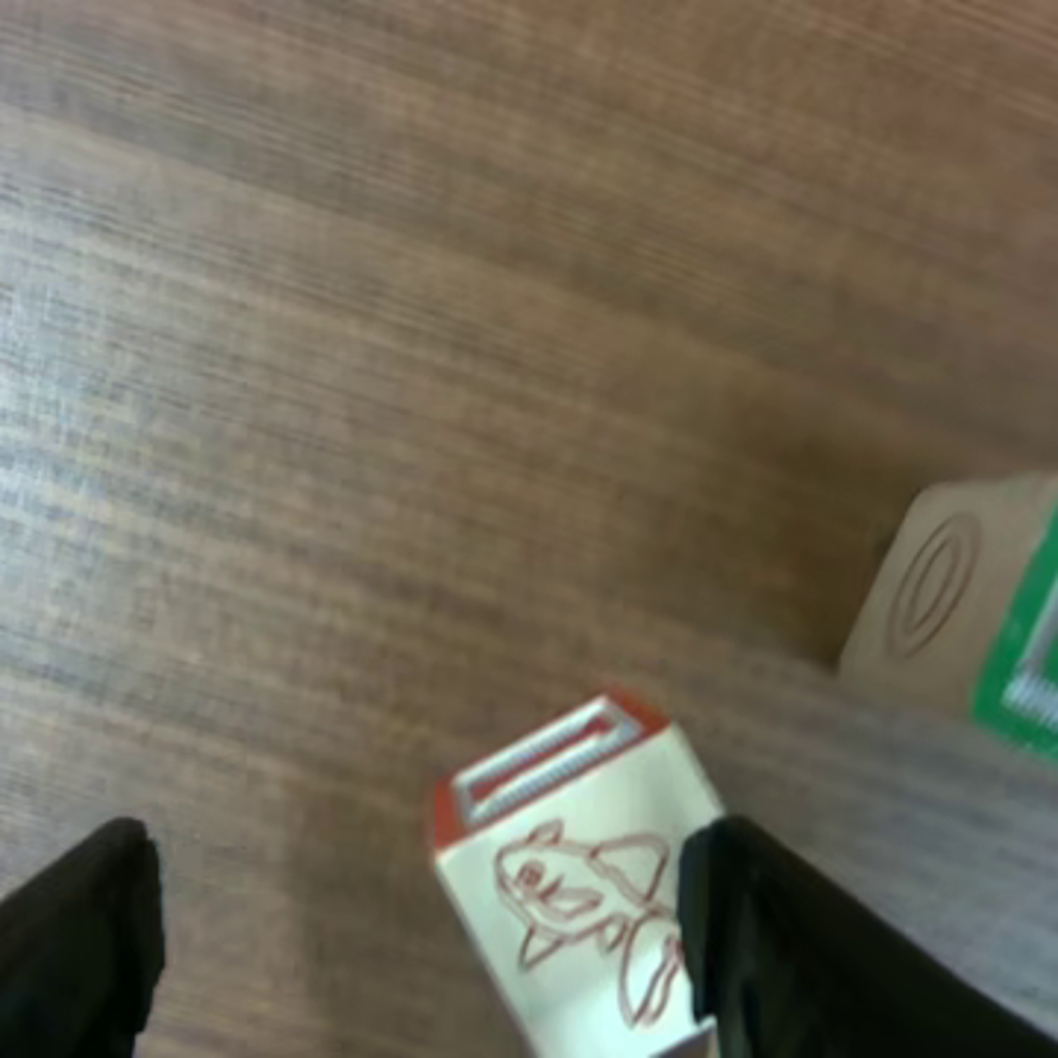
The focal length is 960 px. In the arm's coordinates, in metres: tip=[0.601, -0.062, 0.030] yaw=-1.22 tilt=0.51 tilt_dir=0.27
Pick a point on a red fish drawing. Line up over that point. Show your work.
Red fish drawing: pixel (574, 886)
Spot straight below the gripper: (423, 824)
Offset right in the picture ≈ 0.016 m
Offset up in the picture ≈ -0.005 m
Picture right, in the arm's axes = (cos(yaw), sin(yaw)) = (cos(-1.22), sin(-1.22)) = (0.344, -0.939)
Picture up, in the arm's axes = (-sin(yaw), cos(yaw)) = (0.939, 0.344)
Move = offset right · picture right + offset up · picture up = 0.016 · (0.344, -0.939) + (-0.005) · (0.939, 0.344) = (0.001, -0.017) m
New position = tip + move = (0.601, -0.062) + (0.001, -0.017) = (0.602, -0.079) m
Distance to move = √(0.001² + (-0.017)²) = 0.017 m
Lined up before moving (within 0.02 m)? 0.017 < 0.02, so yes
